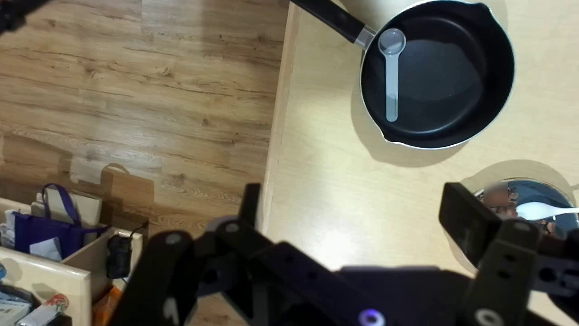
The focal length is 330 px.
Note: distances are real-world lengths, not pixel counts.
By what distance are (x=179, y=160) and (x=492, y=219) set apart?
1545 mm

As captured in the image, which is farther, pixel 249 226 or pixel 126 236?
pixel 126 236

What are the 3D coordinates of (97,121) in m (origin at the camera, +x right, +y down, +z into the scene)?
(-0.923, -0.207, 1.582)

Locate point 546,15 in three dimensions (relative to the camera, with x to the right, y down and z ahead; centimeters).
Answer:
(37.8, -22.2, 49.3)

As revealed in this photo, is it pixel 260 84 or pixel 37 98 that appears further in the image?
pixel 37 98

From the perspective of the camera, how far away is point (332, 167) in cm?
60.9

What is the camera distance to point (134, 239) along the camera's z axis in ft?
5.004

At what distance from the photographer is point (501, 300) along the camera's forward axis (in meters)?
0.074

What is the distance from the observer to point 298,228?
65.2 centimetres

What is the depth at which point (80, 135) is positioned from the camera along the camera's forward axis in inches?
63.76

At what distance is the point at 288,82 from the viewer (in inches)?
22.99

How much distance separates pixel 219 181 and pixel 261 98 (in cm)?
43.7

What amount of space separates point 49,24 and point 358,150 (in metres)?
1.642

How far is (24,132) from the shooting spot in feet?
5.492

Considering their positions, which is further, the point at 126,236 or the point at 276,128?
the point at 126,236

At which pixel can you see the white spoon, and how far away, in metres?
[545,210], 0.540 metres

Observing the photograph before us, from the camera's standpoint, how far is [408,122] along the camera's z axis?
559 mm

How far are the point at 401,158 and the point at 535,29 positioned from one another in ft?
0.898

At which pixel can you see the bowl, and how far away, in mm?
[536, 188], 538 mm

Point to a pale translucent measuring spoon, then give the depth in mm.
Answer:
(391, 77), 543 mm
